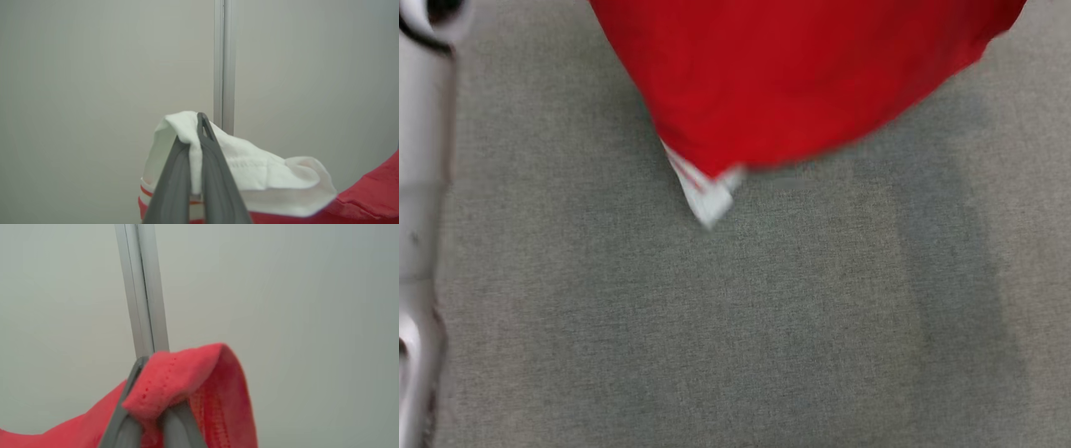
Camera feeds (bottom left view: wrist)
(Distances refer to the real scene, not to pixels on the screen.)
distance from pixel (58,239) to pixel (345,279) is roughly 515 millimeters
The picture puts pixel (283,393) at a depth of 460 millimeters.
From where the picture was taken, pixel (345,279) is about 415 millimeters away.
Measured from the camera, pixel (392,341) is 430 millimeters away.
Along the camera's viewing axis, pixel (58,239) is 438 millimeters out.
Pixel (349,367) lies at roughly 443 millimeters from the camera.
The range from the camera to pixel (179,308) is 439 millimeters.
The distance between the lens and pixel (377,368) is 440 millimeters.
